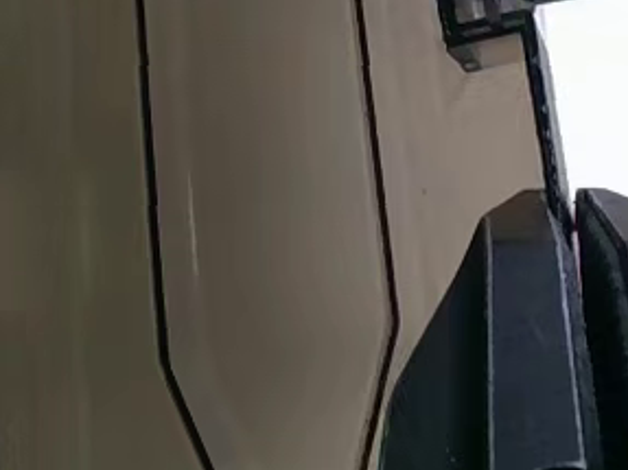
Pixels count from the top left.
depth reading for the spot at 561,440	62 mm.
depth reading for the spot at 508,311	72 mm.
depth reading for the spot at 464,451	63 mm.
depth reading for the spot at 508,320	71 mm.
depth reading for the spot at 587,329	76 mm.
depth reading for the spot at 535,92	113 mm.
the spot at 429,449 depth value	65 mm.
